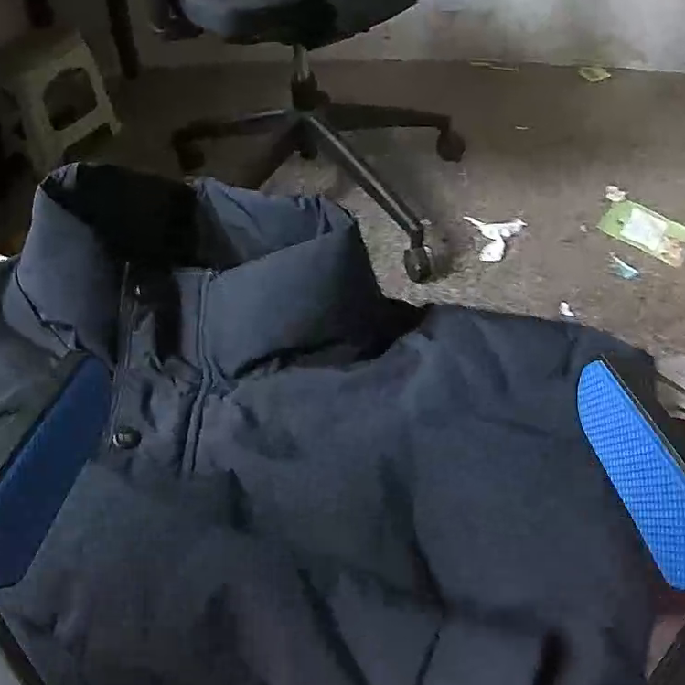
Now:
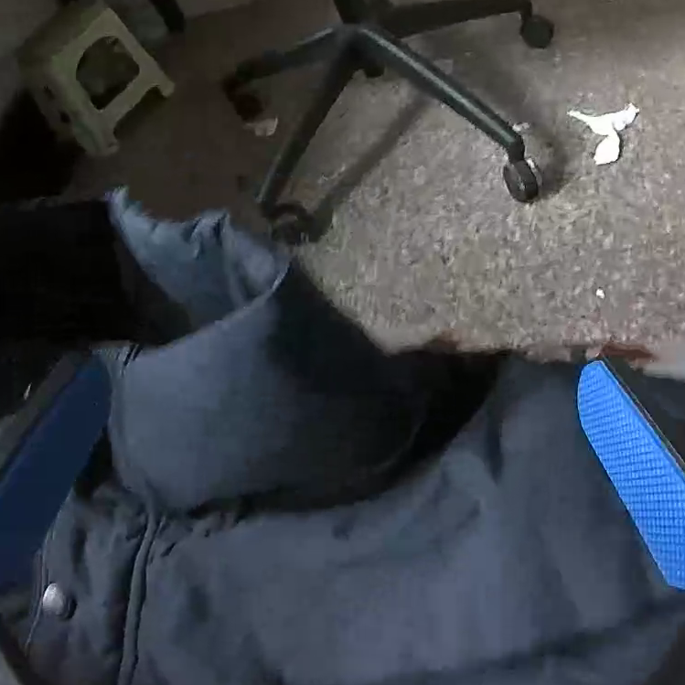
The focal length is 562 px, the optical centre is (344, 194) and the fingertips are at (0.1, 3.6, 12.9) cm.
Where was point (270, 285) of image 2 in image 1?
[343, 226]
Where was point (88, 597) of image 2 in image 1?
[153, 430]
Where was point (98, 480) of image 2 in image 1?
[167, 354]
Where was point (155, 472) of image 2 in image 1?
[221, 344]
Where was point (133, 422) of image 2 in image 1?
[209, 313]
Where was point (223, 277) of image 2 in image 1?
[316, 222]
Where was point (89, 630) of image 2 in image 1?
[154, 450]
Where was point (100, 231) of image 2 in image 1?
[192, 201]
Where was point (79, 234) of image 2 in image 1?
[173, 193]
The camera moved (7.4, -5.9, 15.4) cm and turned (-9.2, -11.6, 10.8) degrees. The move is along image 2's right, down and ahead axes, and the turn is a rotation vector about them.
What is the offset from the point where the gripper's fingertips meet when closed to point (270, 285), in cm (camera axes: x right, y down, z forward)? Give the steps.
Match in image 1: (343, 226)
Lens distortion: small
Without the rotation = (343, 226) rotated by (9.2, 11.6, -10.8) degrees = (456, 124)
Disparity in x = 456 - 270 = 186 px
Pixels from centre = 456 - 344 = 112 px
Depth = (focal length * move right - pixels from centre * move ahead) / disparity = (562 * 7.4 - 112 * 15.4) / 186 = (4158.8 - 1724.8) / 186 = 2434 / 186 = 13.1 cm
Right of the camera = (x - centre x) * depth / focal length = (270 - 344) * 13.1 / 562 = -1.7 cm
Down from the camera = (y - centre y) * depth / focal length = (285 - 194) * 13.1 / 562 = 2.1 cm
Offset = (right, down, depth) - fingertips = (-1.7, 2.1, 13.1) - (0.1, 3.6, 12.9) = (-1.8, -1.5, 0.2) cm
Between the fingers? maybe
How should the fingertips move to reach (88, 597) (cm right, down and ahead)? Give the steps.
Match in image 1: (153, 430)
Lens distortion: too large to triangulate
Depth by eye ≈ 15.6 cm
Right of the camera ≈ -9.8 cm
Down from the camera ≈ 15.4 cm
Offset = (right, down, depth) - fingertips = (-9.8, 15.4, 15.6) - (0.1, 3.6, 12.9) = (-9.9, 11.8, 2.7) cm
Between the fingers? no
